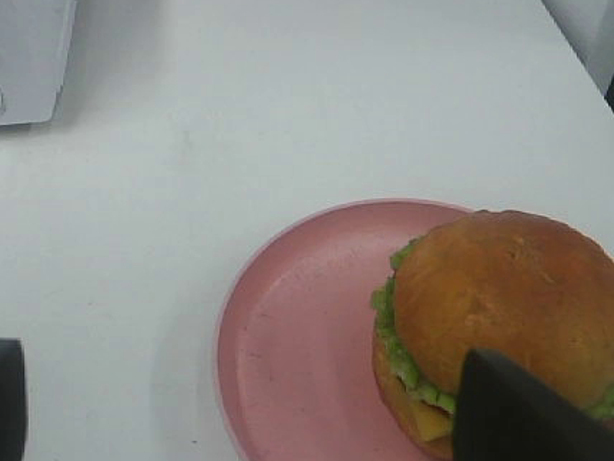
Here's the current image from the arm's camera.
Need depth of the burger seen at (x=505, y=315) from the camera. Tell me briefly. The depth is 288 millimetres.
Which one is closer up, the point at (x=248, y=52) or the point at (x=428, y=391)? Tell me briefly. Closer: the point at (x=428, y=391)
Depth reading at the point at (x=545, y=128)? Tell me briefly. 512 millimetres or so.
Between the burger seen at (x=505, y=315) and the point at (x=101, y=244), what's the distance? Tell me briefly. Looks like 262 millimetres.
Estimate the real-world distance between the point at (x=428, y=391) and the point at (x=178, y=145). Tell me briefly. Roughly 273 millimetres.
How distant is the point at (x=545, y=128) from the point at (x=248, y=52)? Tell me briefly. It comes to 231 millimetres.
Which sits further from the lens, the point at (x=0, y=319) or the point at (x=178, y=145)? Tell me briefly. The point at (x=178, y=145).
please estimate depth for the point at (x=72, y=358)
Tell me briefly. It's 397 millimetres away.
